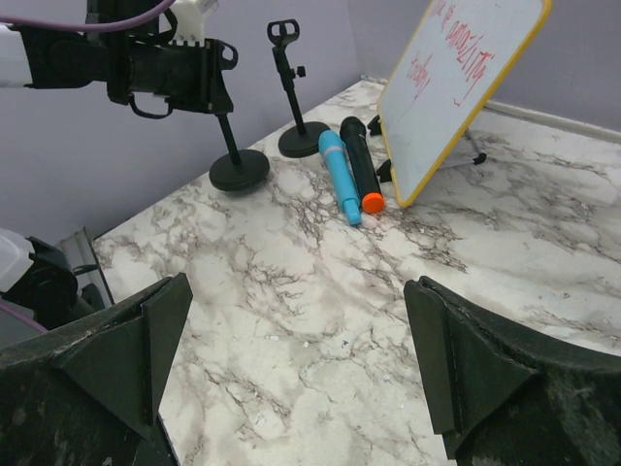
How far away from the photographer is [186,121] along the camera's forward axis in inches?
30.73

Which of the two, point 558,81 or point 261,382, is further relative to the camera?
point 558,81

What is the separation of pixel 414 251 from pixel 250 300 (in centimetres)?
22.8

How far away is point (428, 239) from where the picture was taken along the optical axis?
510 millimetres

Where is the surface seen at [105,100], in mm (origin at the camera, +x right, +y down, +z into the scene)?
(-376, -244, 680)

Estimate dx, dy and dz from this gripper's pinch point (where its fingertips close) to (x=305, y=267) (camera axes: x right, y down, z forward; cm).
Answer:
(-0.6, 2.5, 38.4)

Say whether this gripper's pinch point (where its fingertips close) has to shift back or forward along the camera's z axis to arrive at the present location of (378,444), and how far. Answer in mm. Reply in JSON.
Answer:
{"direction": "forward", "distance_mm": 200}

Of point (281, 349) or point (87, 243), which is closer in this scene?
point (281, 349)

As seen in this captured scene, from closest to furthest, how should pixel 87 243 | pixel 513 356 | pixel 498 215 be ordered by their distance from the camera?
pixel 513 356 < pixel 498 215 < pixel 87 243

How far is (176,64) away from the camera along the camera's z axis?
469 mm

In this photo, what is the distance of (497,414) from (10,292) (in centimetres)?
53.0

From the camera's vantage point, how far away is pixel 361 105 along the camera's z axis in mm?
836

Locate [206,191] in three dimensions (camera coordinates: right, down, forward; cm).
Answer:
(-20.9, -8.6, 74.2)

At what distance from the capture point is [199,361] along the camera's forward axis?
1.528 ft

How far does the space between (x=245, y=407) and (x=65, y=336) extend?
1.183ft

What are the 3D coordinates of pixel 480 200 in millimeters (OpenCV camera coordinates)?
(237, -50, 537)

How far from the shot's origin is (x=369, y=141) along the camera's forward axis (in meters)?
0.719

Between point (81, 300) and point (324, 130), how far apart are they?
51.3 centimetres

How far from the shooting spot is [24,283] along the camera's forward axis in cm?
44.2

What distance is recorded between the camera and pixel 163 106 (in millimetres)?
731

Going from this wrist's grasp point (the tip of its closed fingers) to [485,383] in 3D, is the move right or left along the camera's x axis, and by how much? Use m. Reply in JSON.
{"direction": "right", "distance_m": 0.044}

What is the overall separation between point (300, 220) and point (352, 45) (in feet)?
1.855

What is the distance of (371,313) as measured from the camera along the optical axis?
1.483 ft

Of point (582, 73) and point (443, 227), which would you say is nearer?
point (443, 227)

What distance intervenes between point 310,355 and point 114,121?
1.887 ft

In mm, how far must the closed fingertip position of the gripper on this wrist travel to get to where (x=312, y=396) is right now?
290

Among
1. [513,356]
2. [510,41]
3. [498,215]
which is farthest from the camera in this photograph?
[498,215]
